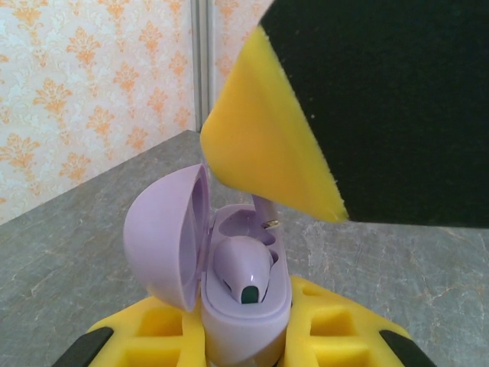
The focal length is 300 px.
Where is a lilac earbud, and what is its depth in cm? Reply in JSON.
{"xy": [243, 260], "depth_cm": 6.2}
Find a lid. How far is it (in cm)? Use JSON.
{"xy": [166, 219], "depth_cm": 6.1}
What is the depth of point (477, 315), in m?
0.358
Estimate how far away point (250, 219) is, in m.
0.089
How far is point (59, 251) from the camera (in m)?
0.412
